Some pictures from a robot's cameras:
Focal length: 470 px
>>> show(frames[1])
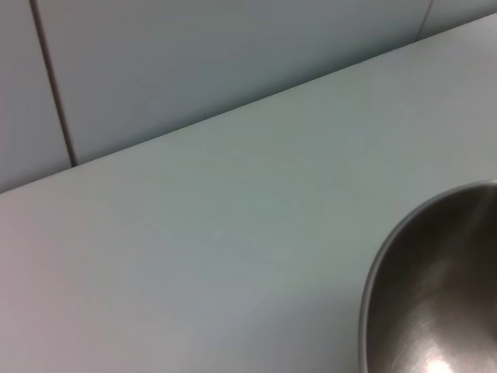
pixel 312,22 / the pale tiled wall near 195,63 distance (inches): 4
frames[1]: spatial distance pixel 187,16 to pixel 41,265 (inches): 7
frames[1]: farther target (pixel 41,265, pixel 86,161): pixel 86,161
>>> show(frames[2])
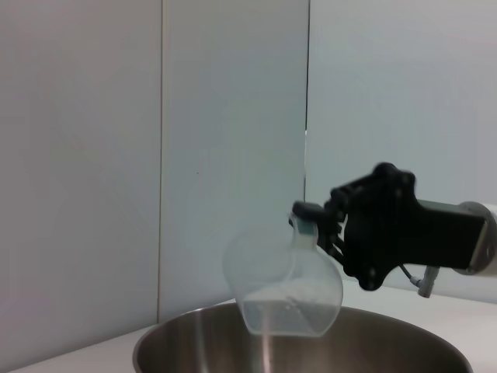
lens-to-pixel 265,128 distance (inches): 33
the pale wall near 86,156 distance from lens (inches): 22
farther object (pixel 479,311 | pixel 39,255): pixel 479,311
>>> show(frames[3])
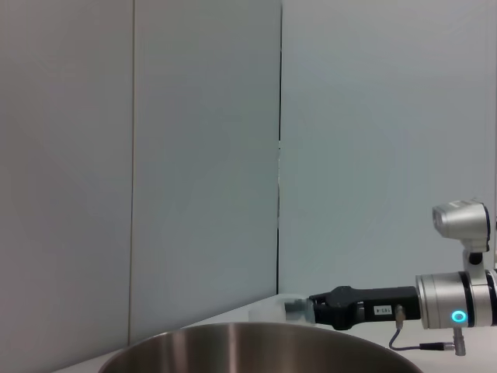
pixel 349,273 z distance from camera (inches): 35
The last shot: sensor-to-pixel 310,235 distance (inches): 37
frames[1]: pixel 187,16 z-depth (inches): 13
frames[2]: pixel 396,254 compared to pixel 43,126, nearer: pixel 396,254
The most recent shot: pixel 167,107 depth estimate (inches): 28
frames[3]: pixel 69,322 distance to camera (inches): 22
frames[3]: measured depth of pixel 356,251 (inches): 35
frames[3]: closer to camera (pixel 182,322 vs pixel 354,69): pixel 182,322
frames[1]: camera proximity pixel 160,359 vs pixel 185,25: pixel 160,359
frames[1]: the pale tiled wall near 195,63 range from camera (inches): 14
